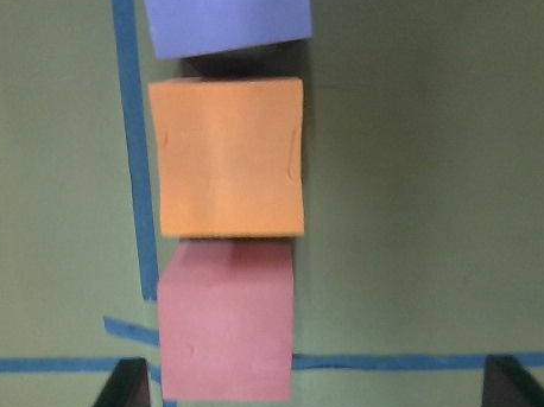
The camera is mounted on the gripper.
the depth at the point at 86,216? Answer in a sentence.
From where the picture was taken, the point at 86,216 is about 28.5 centimeters away.

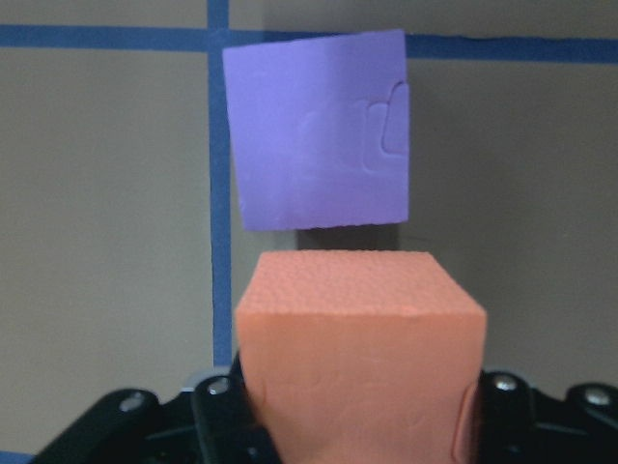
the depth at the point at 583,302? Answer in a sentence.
From where the picture was taken, the point at 583,302 is about 21.7 centimeters away.

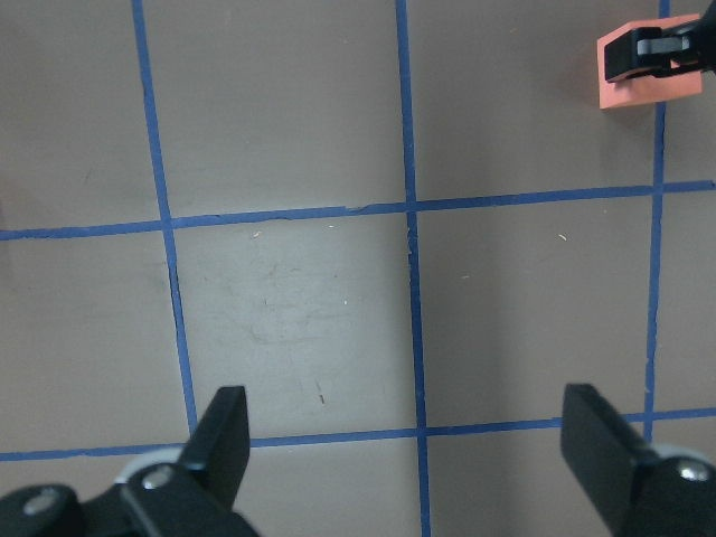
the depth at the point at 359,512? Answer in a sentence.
From where the picture was taken, the point at 359,512 is about 57.1 centimeters away.

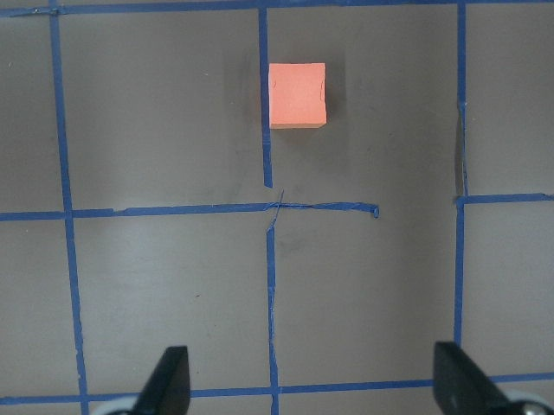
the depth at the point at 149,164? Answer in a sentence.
From where the picture was taken, the point at 149,164 is about 48.5 centimeters away.

